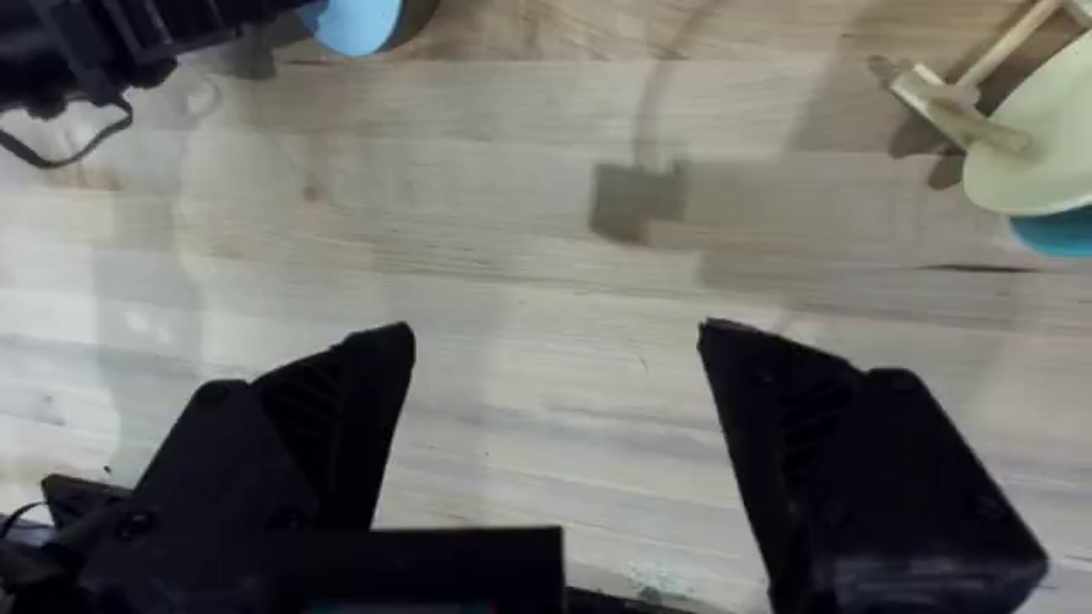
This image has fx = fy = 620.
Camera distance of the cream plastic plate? Approximately 10.4 inches.
